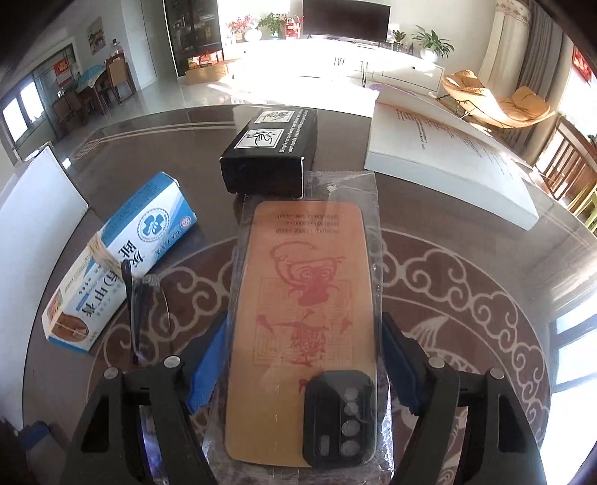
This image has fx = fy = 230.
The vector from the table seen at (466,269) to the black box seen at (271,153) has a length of 6.3 inches.
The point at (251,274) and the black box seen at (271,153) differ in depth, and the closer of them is the point at (251,274).
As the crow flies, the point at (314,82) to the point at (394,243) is 93.4 inches.
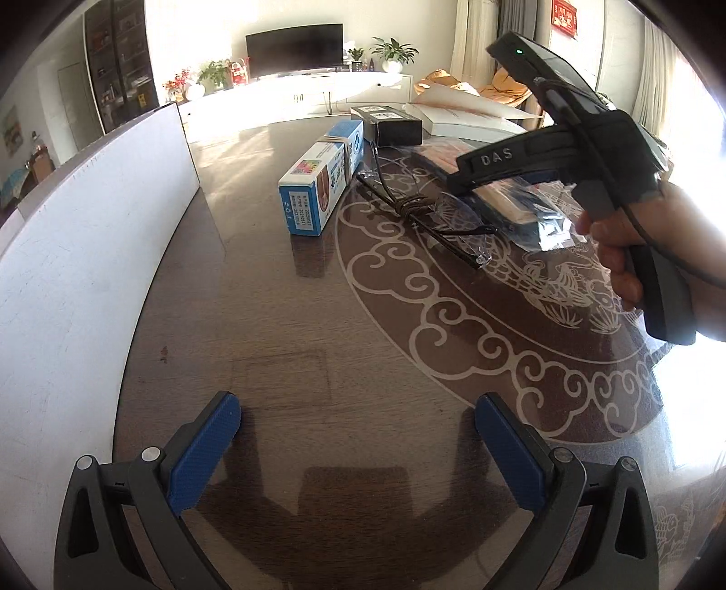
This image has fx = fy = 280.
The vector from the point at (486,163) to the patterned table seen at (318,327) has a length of 5.2 inches.
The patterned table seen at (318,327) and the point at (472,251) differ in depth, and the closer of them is the patterned table seen at (318,327).
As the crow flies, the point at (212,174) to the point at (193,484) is 12.0 inches.
